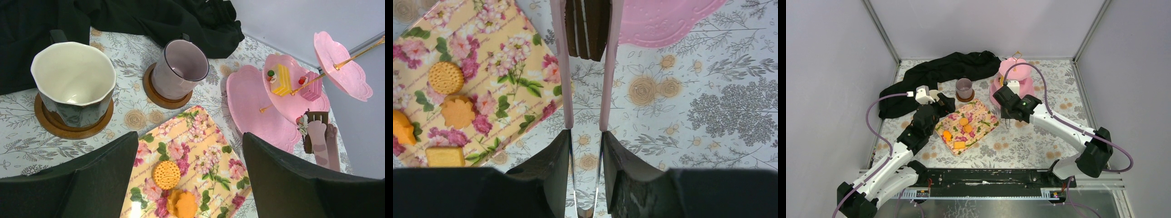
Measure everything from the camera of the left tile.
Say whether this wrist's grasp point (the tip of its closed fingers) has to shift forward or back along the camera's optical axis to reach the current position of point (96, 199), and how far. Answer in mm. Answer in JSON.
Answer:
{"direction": "back", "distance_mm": 64}

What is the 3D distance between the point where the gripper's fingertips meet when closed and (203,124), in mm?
273

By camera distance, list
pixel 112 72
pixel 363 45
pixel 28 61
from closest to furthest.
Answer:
pixel 112 72, pixel 28 61, pixel 363 45

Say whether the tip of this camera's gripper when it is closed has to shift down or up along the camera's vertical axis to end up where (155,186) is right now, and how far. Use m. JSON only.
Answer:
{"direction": "down", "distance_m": 0.105}

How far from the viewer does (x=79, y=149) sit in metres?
0.296

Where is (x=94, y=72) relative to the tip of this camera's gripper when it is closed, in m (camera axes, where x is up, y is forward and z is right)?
(0.073, 0.121, -0.135)

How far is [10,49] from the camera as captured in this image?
0.912 feet

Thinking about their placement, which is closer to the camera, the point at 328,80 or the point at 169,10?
the point at 169,10

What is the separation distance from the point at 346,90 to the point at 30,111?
0.508m

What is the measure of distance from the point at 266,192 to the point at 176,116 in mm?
311

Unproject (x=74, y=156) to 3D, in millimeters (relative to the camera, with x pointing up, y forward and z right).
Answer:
(-68, 289, -178)

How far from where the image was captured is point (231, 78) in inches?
19.85

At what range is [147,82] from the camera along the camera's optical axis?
38.6 cm

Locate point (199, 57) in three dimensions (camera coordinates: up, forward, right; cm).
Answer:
(10.3, 37.4, 1.3)

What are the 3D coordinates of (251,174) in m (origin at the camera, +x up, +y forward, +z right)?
(-0.042, 0.128, 0.038)

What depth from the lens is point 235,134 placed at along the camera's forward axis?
459 millimetres

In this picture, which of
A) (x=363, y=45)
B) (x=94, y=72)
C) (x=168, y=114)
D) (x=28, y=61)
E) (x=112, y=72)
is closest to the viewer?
(x=112, y=72)

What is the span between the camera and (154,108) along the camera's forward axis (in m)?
0.384

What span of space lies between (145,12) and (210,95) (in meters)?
0.242

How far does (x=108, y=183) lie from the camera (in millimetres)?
97

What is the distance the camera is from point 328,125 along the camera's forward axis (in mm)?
319

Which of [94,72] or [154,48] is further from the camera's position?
[154,48]

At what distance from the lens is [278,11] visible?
0.603 m

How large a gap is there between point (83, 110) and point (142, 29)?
10.71 inches

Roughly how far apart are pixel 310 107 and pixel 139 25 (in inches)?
17.00

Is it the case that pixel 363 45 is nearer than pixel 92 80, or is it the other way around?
pixel 92 80

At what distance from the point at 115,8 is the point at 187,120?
0.273 metres
